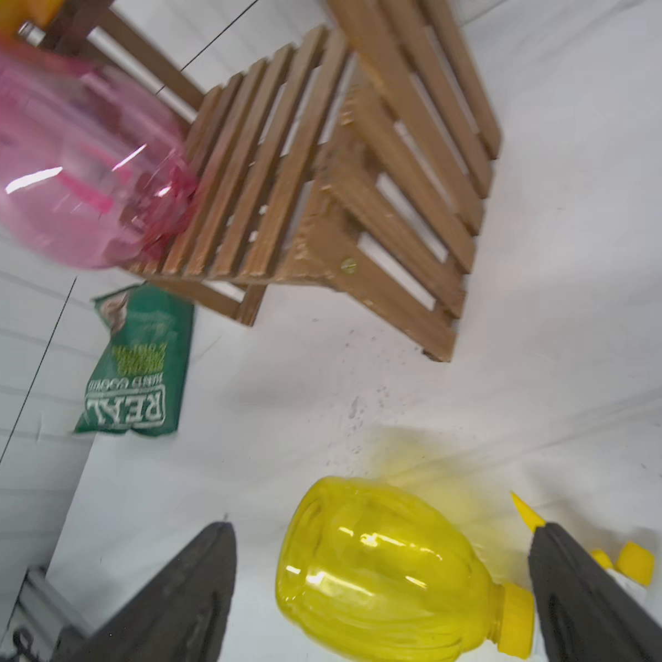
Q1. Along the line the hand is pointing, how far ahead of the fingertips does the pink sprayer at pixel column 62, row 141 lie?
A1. 20.9 cm

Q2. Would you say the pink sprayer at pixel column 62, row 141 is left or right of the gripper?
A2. Left

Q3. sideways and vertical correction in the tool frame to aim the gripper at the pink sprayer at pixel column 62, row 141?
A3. Left 21.6 cm and up 8.4 cm

